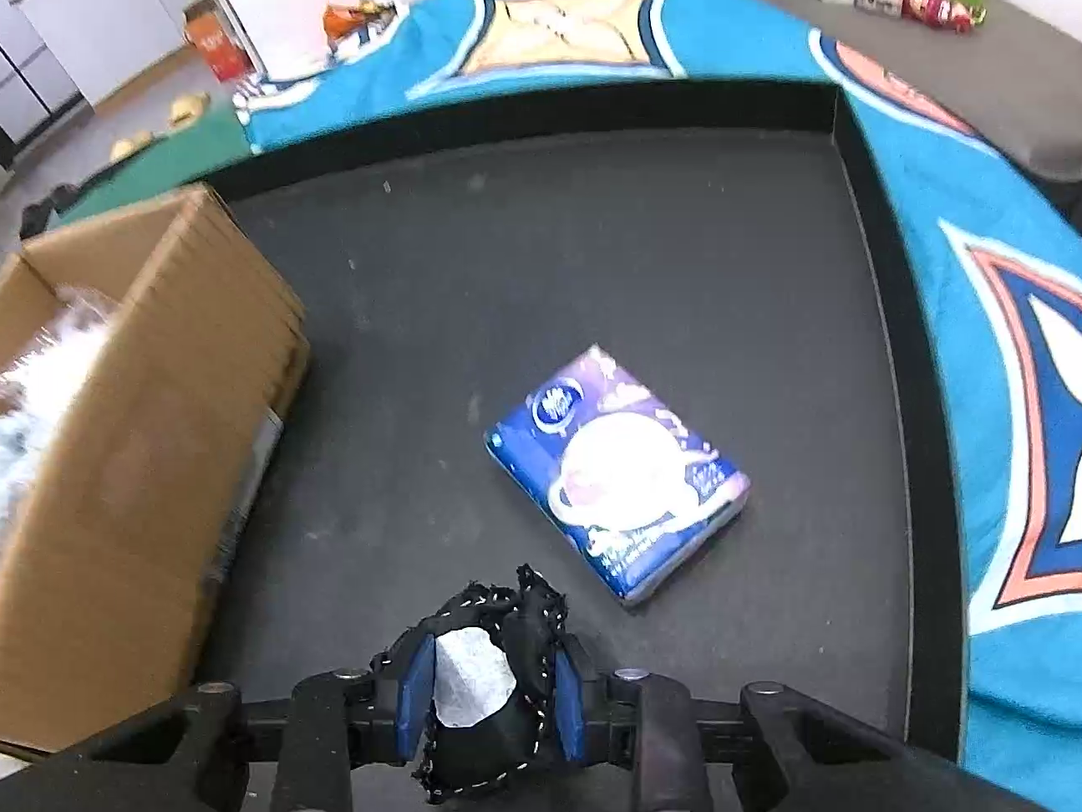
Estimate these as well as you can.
What's the camera's distance to the box at (88, 629)?
The box at (88, 629) sits about 0.156 m away.

The blue tissue pack at (608, 462) — how wide is it in reality?
About 0.049 m.

What is the Euclidean distance between the box at (88, 629) and the blue tissue pack at (608, 462)?
Close to 0.167 m.

